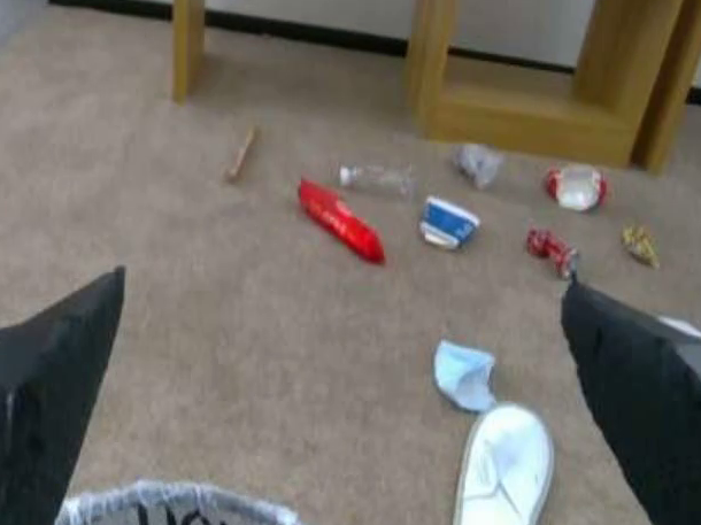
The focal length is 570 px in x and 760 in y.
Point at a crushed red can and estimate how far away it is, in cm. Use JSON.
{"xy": [322, 203], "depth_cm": 111.1}
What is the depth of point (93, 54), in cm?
165.9
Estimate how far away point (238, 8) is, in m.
1.982
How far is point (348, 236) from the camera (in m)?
1.067
